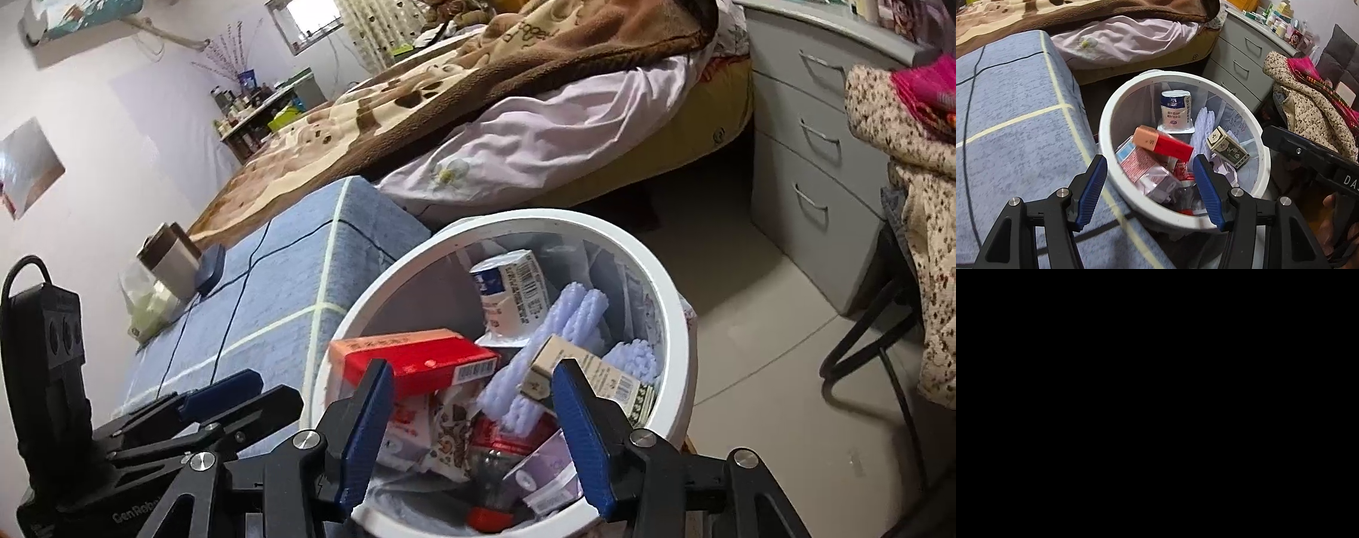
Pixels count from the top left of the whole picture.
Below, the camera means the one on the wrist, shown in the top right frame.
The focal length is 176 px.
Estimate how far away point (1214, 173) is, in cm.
9.2
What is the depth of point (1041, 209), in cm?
6.1
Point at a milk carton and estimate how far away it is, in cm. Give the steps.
Location: (1176, 108)
Endpoints: (1161, 112), (1190, 112)
Size in pixels = 1190 − 1161 = 29 px
Physical size ≈ 4.7 cm
Distance = focal length × physical size / size in pixels = 176 × 4.7 / 29 = 28.5 cm
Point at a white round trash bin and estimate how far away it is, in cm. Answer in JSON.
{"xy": [1107, 129], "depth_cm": 19.1}
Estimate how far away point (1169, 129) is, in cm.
27.7
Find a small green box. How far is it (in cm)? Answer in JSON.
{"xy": [1228, 147], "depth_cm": 22.7}
